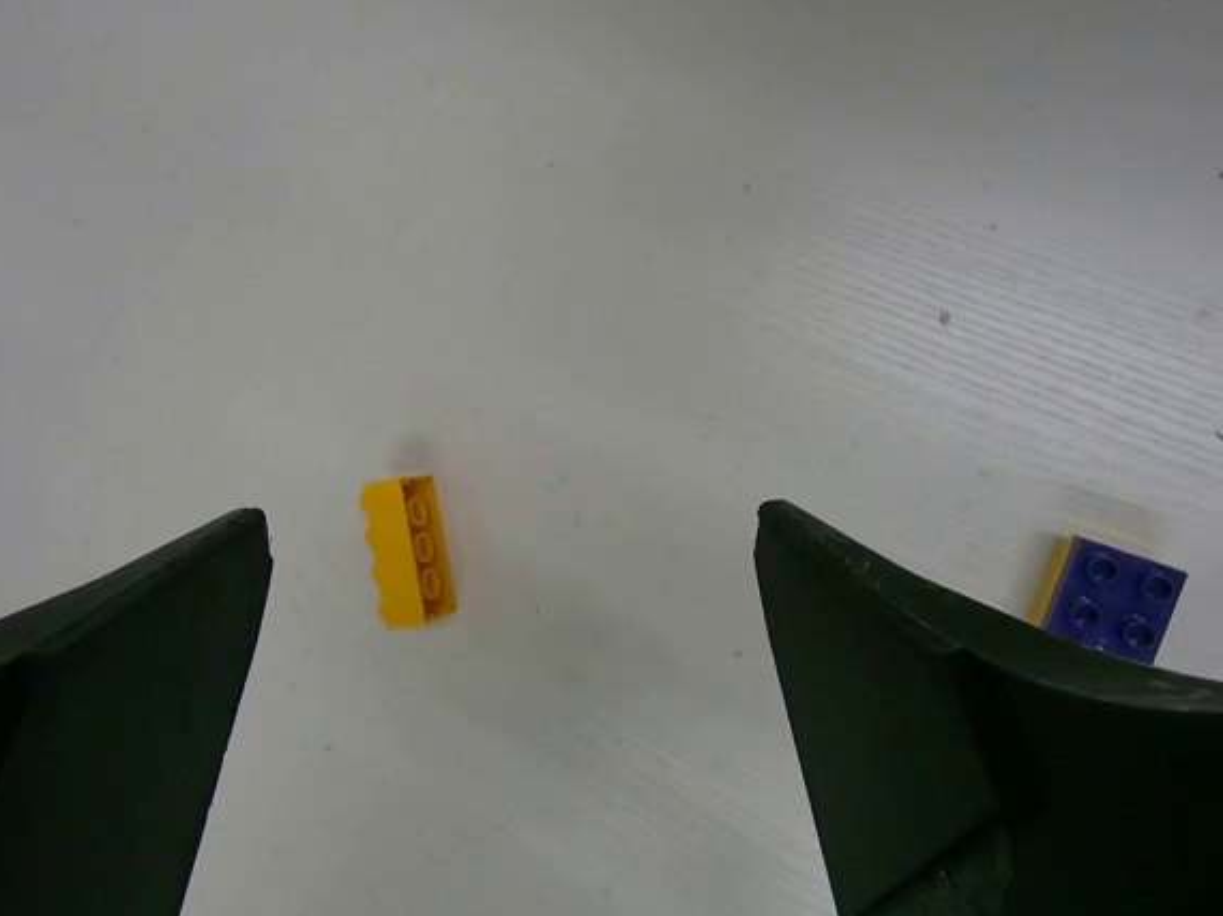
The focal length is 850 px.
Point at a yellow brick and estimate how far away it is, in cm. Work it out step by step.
Position in the image: (410, 552)
Opposite edges: (396, 477), (421, 625)
Span in pixels = sqrt((421 - 396)^2 + (625 - 477)^2) = 150 px
Real span ≈ 6.3 cm
Distance from the camera = focal length * real span / span in pixels = 850 * 6.3 / 150 = 35.7 cm
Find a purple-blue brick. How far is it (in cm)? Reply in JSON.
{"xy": [1116, 597], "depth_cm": 27.3}
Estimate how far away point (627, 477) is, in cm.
35.8
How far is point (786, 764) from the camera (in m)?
0.334
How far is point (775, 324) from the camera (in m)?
0.339
